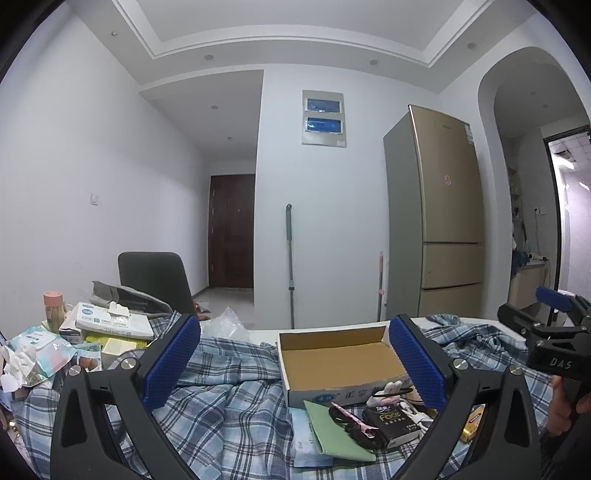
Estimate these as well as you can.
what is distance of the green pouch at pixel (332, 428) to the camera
182 mm.
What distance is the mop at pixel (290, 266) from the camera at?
1492 mm.
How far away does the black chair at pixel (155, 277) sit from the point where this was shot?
848 mm.
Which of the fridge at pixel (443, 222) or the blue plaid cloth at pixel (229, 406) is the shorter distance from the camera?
The blue plaid cloth.
